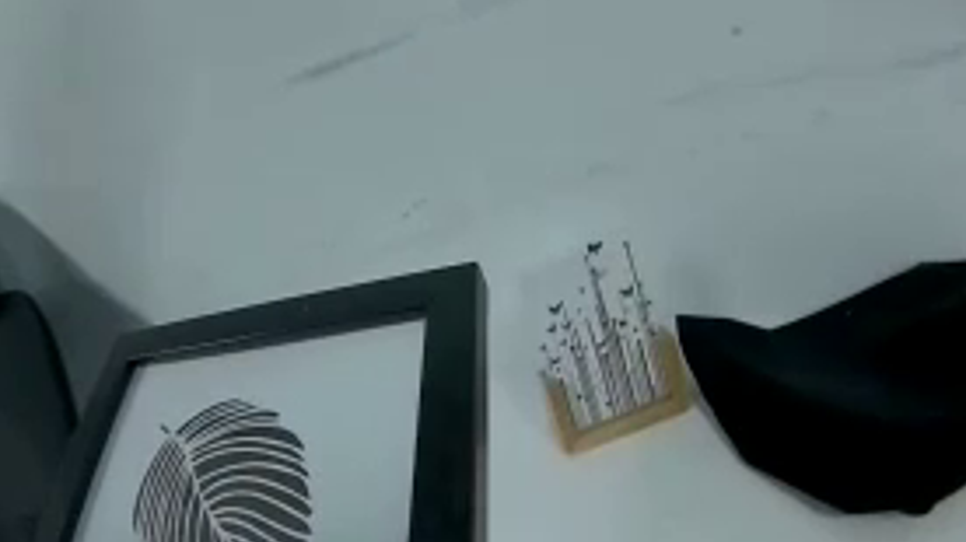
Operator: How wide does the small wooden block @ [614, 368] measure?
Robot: 10.5 centimetres.
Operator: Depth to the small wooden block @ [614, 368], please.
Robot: 38.3 centimetres.
